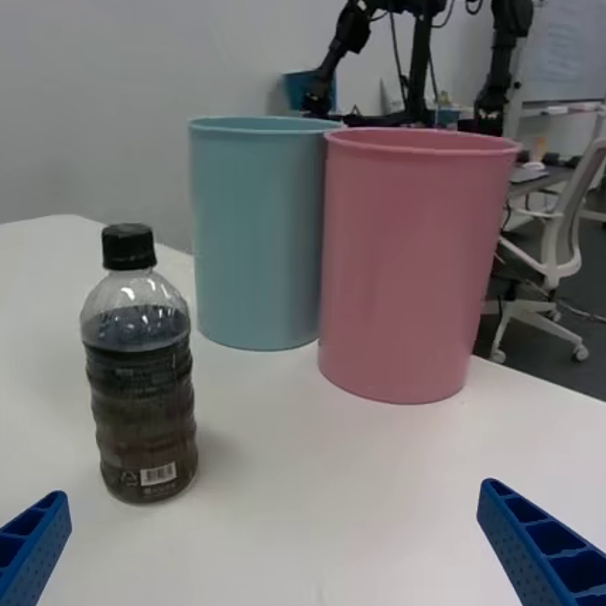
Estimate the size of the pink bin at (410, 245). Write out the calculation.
Actual size ≈ 26.5 cm
Opposite edges: (413, 403), (422, 131)
Size in the image = √((422 - 413)² + (403 - 131)²) = 272 px
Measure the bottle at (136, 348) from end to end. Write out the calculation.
Actual size ≈ 18.3 cm
Opposite edges: (128, 225), (146, 501)
Size in the image = √((146 - 128)² + (501 - 225)²) = 277 px
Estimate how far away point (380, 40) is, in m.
2.378
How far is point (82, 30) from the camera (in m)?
1.481
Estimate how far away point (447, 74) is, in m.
2.821
